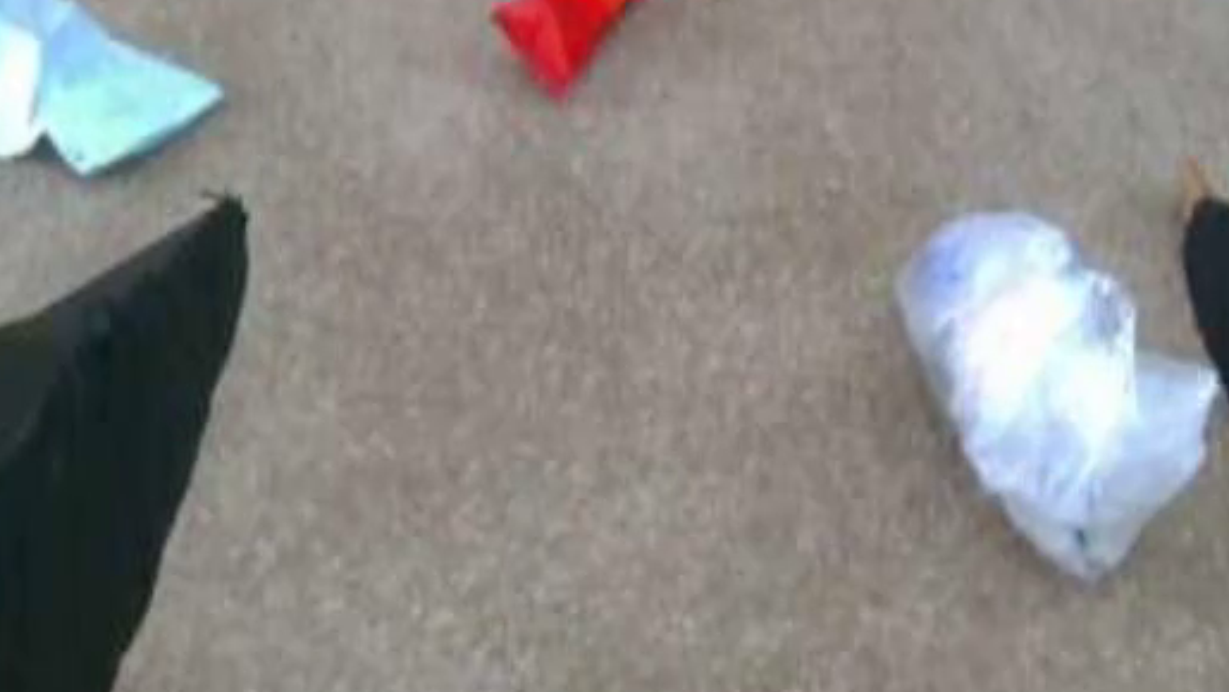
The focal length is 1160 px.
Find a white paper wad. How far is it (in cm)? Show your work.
Position in the image: (1055, 382)
Endpoints: (909, 261), (1167, 499)
Span in the image = √((1167 - 909)² + (499 - 261)²) = 351 px
Physical span ≈ 12.7 cm
Depth = focal length × physical span / span in the image = 1160 × 12.7 / 351 = 42.0 cm
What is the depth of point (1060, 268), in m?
0.433
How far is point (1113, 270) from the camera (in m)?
0.552
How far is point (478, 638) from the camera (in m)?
0.396
